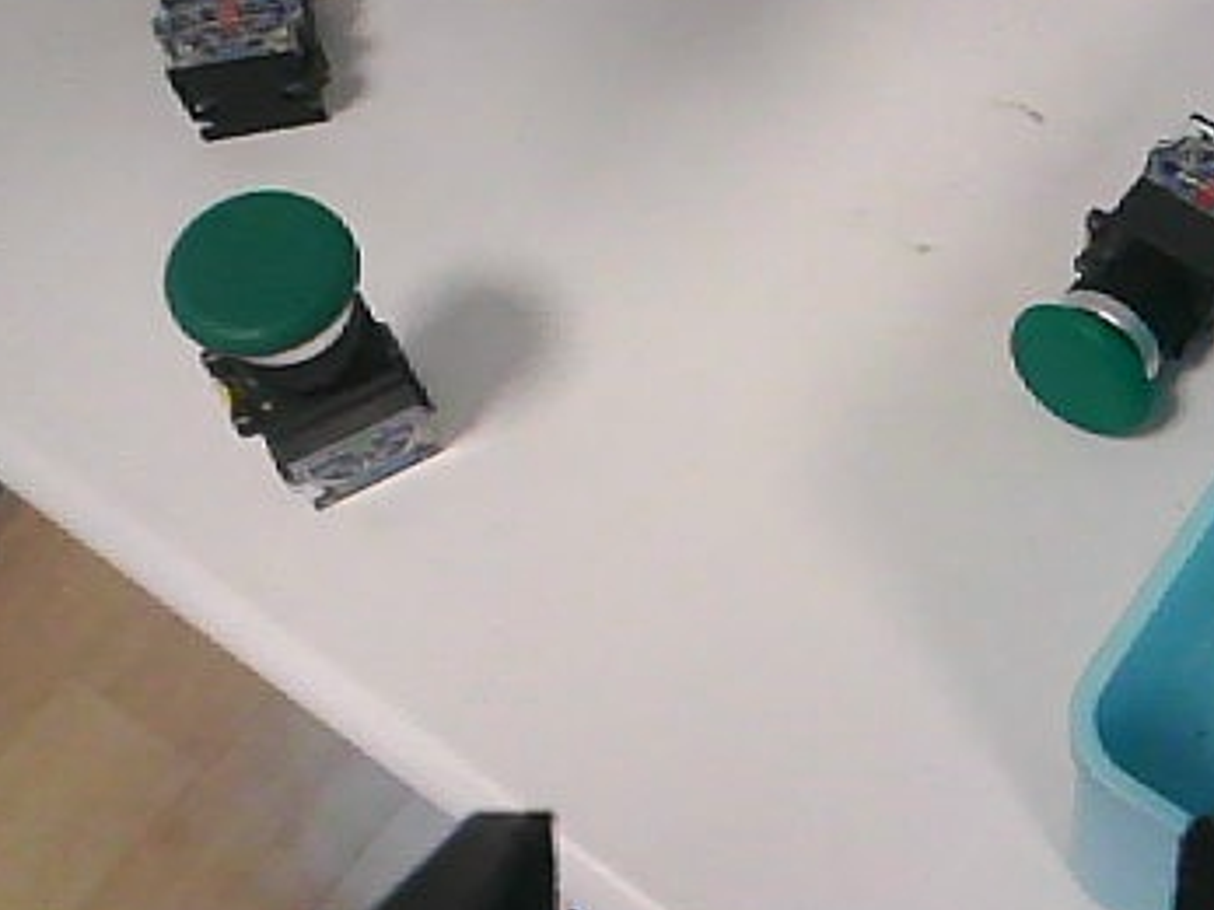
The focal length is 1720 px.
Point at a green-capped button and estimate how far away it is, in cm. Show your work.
Pixel: (264, 267)
Opposite edges: (174, 307), (352, 236)
Size in the image = √((352 − 174)² + (307 − 236)²) = 192 px
True size ≈ 3.7 cm
Depth = focal length × true size / size in the image = 1720 × 3.7 / 192 = 33.1 cm
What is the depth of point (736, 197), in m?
0.445
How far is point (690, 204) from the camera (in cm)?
44.4
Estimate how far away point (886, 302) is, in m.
0.432
